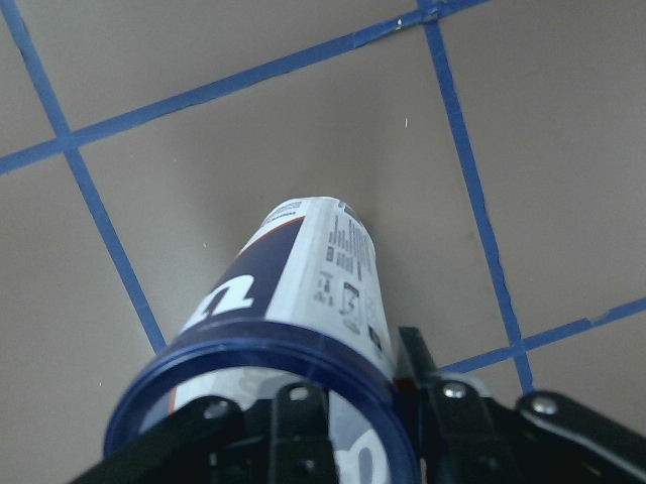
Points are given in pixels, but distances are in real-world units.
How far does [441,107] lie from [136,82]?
193 mm

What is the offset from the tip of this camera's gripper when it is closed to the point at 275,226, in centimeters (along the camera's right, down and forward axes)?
(-3.9, -4.5, 7.0)

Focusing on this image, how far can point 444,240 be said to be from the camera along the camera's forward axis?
1.058ft

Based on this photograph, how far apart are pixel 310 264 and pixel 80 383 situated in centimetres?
24.6

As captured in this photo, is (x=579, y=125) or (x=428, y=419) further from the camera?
(x=579, y=125)

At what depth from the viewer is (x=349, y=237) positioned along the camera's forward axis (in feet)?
0.758

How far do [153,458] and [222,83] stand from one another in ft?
0.821

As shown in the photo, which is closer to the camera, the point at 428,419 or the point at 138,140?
the point at 428,419

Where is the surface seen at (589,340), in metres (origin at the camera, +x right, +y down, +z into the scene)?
(0.188, 0.073, 0.342)

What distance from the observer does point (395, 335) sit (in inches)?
13.09

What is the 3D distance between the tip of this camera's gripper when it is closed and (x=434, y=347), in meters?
0.192

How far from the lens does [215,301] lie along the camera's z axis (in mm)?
152

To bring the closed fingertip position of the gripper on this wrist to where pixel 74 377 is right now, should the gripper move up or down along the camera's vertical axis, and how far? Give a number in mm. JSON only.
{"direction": "down", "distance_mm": 57}

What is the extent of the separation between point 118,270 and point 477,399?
10.64 inches

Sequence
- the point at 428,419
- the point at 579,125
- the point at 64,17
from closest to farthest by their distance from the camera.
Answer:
the point at 428,419
the point at 64,17
the point at 579,125

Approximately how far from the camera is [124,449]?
9.4 centimetres

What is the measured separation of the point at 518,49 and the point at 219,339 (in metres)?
0.277

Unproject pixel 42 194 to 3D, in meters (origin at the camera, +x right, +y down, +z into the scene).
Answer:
(-0.185, -0.030, 0.303)

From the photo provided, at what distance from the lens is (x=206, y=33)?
0.951 ft

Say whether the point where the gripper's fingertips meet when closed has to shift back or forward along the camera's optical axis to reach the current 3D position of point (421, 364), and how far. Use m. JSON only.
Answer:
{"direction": "back", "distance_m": 0.029}

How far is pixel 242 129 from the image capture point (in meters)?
0.301

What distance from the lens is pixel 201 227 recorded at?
1.023 ft

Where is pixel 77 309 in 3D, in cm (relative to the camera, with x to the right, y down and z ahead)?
(-17.1, 4.6, 31.8)

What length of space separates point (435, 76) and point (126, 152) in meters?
0.203

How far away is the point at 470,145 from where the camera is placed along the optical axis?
1.022 ft

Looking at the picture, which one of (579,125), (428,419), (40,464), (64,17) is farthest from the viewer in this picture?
(40,464)
